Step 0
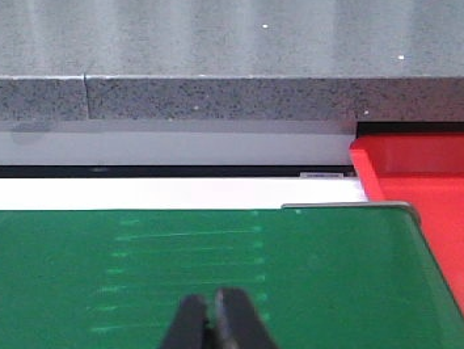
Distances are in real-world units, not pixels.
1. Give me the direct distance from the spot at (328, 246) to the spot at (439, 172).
244 millimeters.
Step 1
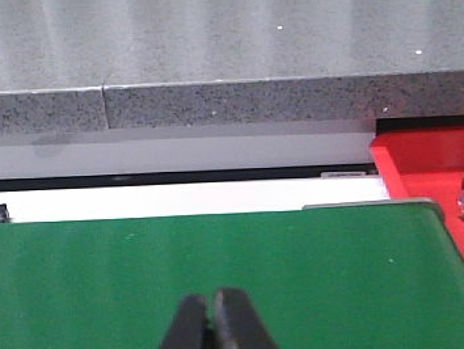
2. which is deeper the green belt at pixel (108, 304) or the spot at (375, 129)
The spot at (375, 129).
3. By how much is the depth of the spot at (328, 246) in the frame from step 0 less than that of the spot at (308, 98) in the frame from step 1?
185 millimeters.
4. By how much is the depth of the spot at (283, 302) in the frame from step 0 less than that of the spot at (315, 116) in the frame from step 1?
233 millimeters.
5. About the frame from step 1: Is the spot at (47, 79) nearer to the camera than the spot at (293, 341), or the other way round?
The spot at (293, 341).
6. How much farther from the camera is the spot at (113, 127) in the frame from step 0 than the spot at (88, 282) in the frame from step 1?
215 millimeters.
